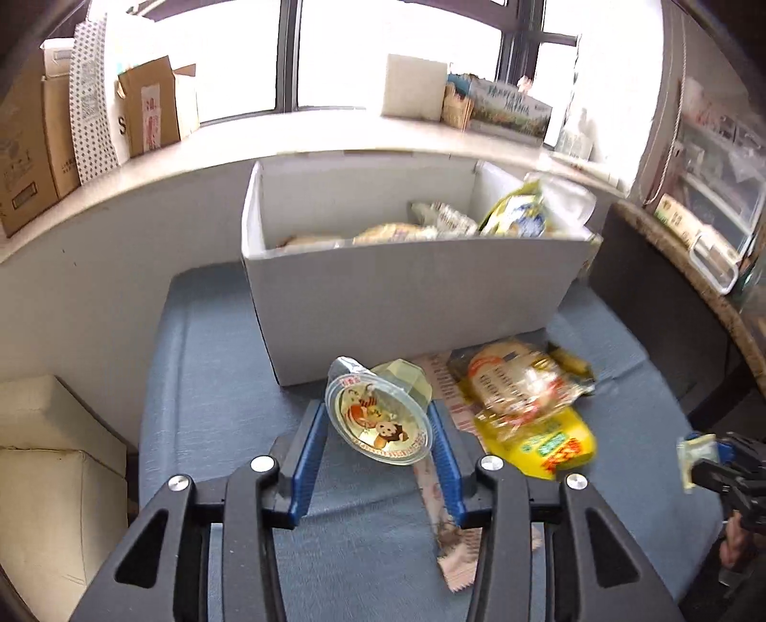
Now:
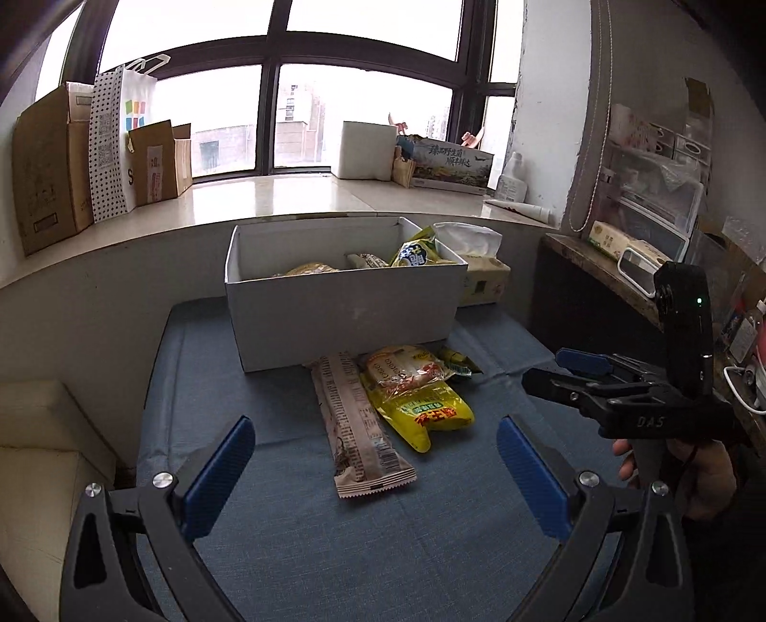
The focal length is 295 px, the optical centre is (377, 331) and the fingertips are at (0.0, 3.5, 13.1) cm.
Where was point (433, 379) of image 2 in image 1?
[560, 401]
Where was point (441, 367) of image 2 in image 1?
[565, 382]
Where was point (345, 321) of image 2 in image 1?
[430, 311]
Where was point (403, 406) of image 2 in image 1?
[525, 444]
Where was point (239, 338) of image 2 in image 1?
[268, 333]
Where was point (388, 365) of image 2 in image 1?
[501, 379]
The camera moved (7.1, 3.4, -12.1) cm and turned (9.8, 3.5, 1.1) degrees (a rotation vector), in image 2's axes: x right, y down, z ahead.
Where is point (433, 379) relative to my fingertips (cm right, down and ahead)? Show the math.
Same point in image 1: (560, 401)
Lens distortion: too large to triangulate
Depth ≈ 31.0 cm
Right of the camera = (x - centre x) * depth / focal length = (433 - 377) * 31.0 / 295 = 5.9 cm
Down from the camera = (y - centre y) * depth / focal length = (379 - 331) * 31.0 / 295 = 5.0 cm
From the fingertips = (right, down, depth) - fingertips = (5.9, 5.0, 31.0) - (0.0, 3.5, 13.1) = (5.9, 1.5, 17.9) cm
Between the fingers? no
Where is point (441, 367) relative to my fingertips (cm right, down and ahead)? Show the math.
Same point in image 1: (565, 382)
Lens distortion: too large to triangulate
Depth ≈ 32.3 cm
Right of the camera = (x - centre x) * depth / focal length = (441 - 377) * 32.3 / 295 = 7.0 cm
Down from the camera = (y - centre y) * depth / focal length = (367 - 331) * 32.3 / 295 = 3.9 cm
From the fingertips = (right, down, depth) - fingertips = (7.0, 3.9, 32.3) - (0.0, 3.5, 13.1) = (7.0, 0.4, 19.2) cm
Between the fingers? no
